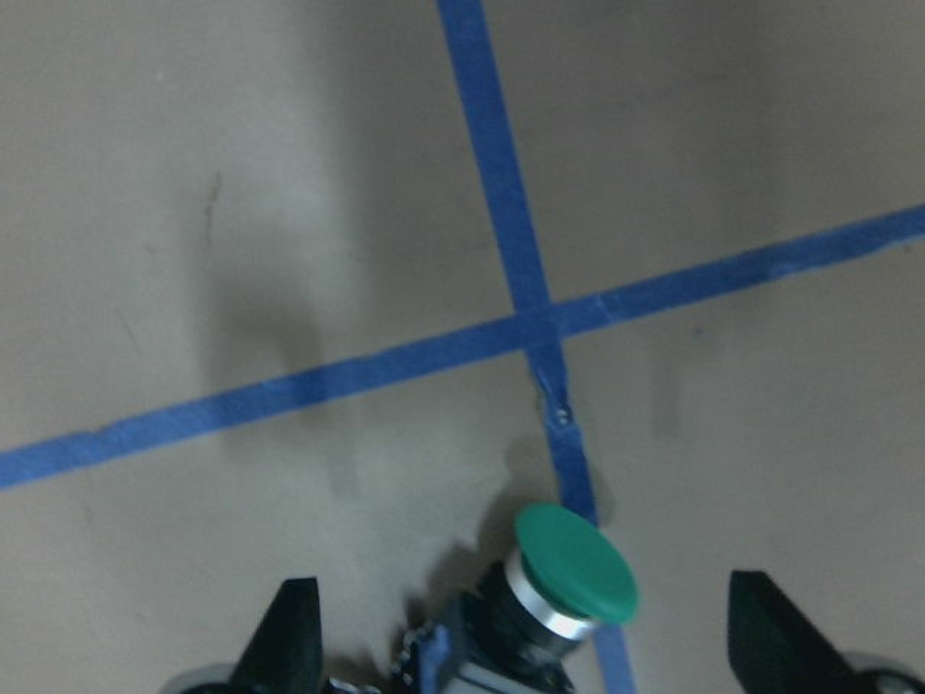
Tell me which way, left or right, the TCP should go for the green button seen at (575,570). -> Right
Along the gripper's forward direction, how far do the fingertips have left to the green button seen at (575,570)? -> 1.4 cm
